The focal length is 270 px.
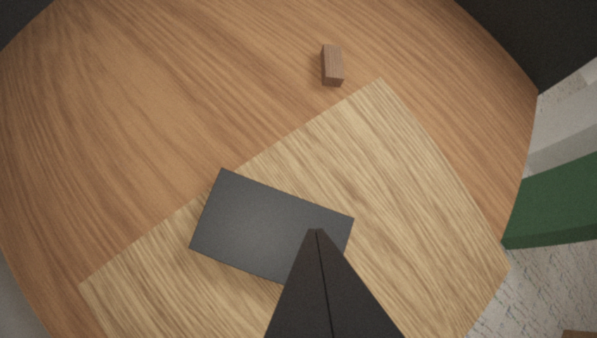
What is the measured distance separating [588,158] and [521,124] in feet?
3.516

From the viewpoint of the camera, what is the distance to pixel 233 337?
21.7 cm

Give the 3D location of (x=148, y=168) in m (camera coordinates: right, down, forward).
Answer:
(-0.156, 0.000, 0.248)

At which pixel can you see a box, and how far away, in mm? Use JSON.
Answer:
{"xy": [261, 226], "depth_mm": 226}

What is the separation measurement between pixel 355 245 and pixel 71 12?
57.6cm

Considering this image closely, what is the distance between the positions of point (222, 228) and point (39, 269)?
0.817 feet

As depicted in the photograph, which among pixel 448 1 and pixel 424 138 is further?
pixel 448 1

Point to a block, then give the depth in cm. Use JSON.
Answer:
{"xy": [331, 65], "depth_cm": 29.6}

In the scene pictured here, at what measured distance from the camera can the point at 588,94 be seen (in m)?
0.883

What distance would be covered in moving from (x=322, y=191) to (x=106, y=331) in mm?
282

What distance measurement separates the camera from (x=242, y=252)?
217 mm

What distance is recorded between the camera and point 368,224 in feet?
0.887

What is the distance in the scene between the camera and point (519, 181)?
0.332 m

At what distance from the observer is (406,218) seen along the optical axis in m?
0.279

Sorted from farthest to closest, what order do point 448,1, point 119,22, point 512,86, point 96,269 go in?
1. point 448,1
2. point 512,86
3. point 119,22
4. point 96,269

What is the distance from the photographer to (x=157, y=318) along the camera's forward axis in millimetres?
208

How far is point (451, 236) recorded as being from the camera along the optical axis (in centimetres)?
28.3

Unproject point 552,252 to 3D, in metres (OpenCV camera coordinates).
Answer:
(1.773, 0.581, 1.182)

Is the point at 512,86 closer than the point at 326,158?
No
